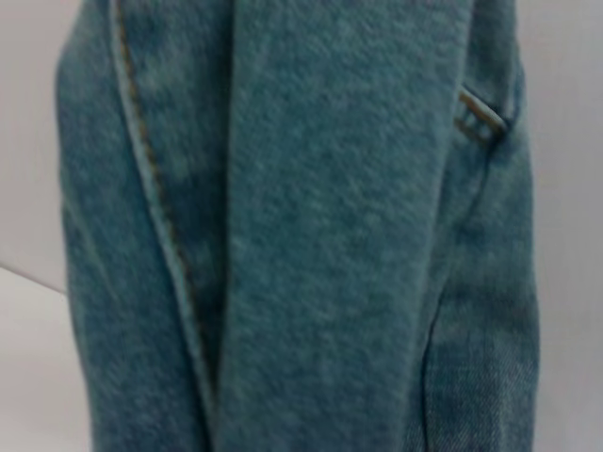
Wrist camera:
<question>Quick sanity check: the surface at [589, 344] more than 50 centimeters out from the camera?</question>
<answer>nope</answer>
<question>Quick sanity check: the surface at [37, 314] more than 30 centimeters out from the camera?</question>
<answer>yep</answer>
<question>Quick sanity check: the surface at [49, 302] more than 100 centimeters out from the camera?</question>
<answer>nope</answer>
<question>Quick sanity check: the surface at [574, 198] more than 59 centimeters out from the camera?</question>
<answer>nope</answer>
